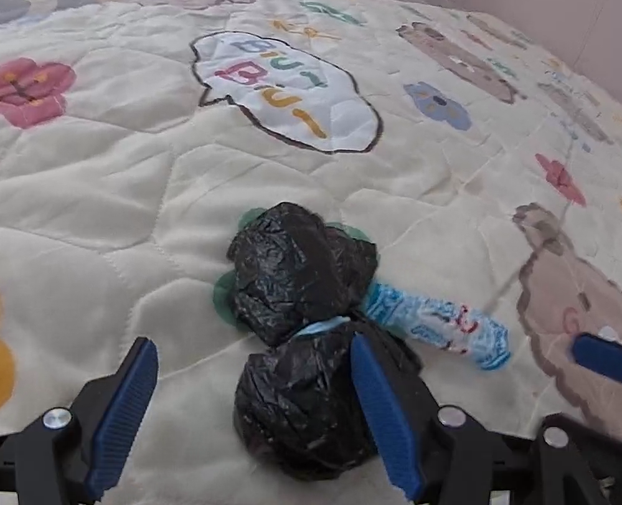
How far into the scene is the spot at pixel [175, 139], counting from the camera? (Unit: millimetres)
207
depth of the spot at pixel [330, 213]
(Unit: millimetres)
210
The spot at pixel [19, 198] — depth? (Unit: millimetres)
142
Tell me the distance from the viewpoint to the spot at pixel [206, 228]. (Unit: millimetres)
177
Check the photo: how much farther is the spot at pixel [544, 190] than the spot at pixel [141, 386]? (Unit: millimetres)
237
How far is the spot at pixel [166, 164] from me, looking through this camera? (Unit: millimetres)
193
